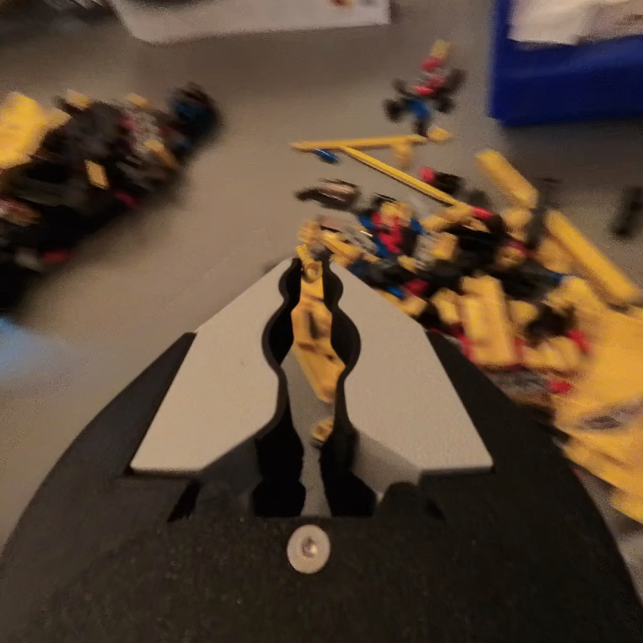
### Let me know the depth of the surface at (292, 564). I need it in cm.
around 5.1 centimeters

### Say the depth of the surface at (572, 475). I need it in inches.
around 2.6 inches

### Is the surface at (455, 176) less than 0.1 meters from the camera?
no

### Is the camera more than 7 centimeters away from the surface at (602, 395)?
yes

